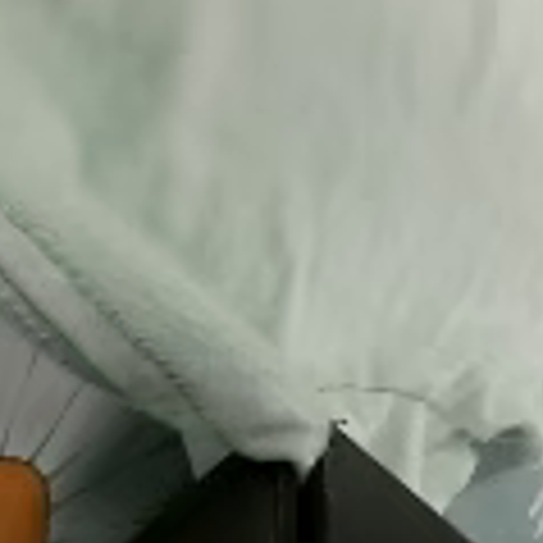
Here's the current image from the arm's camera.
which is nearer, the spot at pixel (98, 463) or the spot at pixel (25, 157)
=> the spot at pixel (25, 157)
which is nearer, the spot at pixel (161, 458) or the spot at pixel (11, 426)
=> the spot at pixel (11, 426)
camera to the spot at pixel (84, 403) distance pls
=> 21.0 centimeters
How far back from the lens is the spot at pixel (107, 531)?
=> 22.8 centimeters
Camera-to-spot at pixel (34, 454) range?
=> 20.5 centimeters
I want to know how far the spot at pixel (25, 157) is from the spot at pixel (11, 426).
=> 5.0 centimeters
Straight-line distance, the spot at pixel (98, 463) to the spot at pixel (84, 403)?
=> 1.6 centimeters
